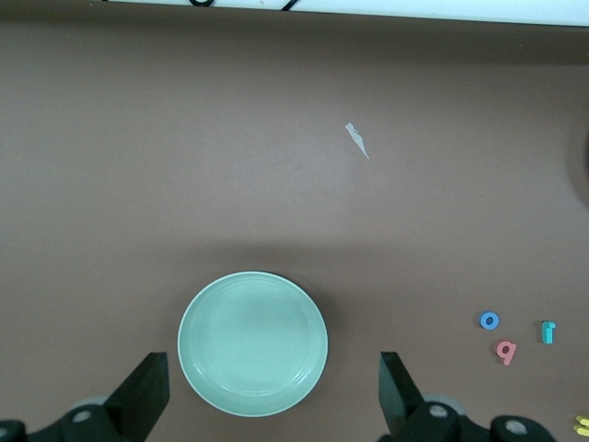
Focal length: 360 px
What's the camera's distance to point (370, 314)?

Somewhere near 0.495 m.

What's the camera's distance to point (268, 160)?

Somewhere near 0.481 m.

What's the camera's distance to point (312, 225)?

Somewhere near 0.488 m.

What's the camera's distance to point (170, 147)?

Somewhere near 0.479 m.

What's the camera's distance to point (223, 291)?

Somewhere near 0.483 m.

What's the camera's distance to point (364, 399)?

Somewhere near 0.502 m.

